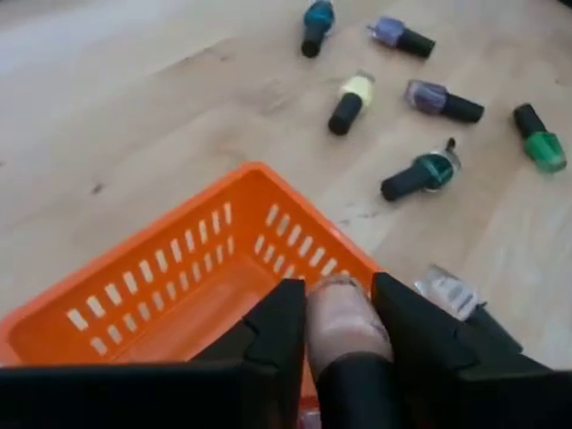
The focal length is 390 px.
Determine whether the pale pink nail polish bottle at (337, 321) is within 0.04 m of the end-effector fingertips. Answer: Yep
